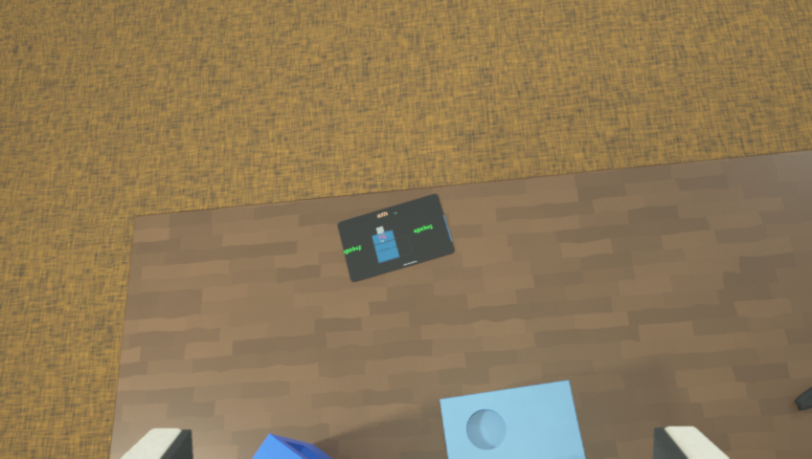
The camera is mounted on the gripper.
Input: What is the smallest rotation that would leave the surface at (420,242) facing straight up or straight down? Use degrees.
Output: 0
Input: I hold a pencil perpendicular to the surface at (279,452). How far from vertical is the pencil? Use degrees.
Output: 0
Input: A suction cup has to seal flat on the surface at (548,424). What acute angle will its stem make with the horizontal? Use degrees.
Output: 90
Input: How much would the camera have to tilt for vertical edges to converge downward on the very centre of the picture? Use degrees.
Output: 22
